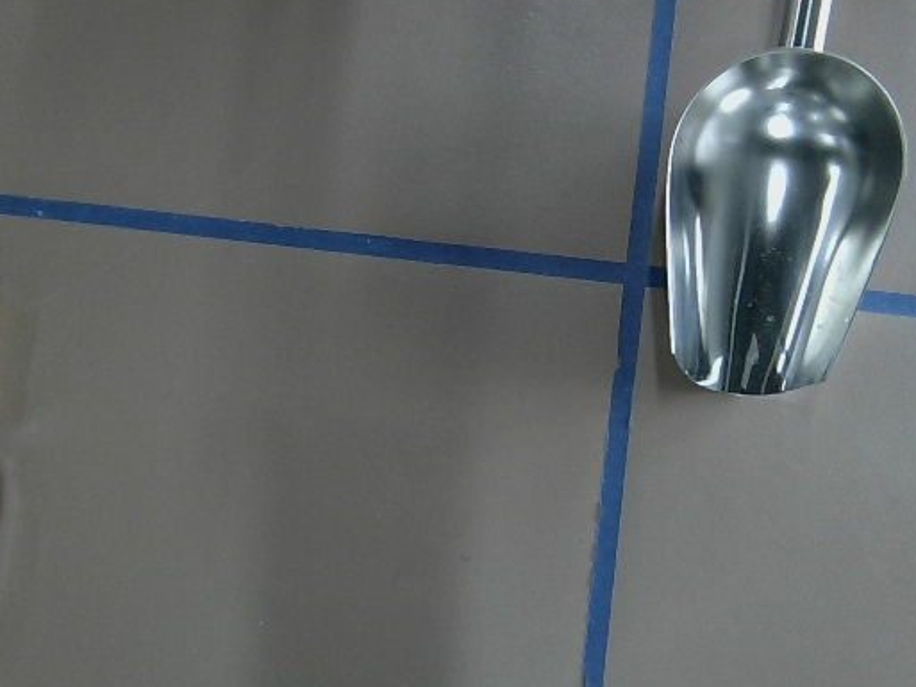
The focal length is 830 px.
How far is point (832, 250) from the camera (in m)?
0.353
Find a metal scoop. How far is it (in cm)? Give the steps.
Pixel: (781, 220)
Endpoints: (672, 143), (904, 143)
Size in the image = 904 − 672 = 232 px
Real size ≈ 9.5 cm
Depth = focal length × real size ÷ size in the image = 830 × 9.5 ÷ 232 = 34.0 cm
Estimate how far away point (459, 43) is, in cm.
40.2
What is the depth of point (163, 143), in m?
0.404
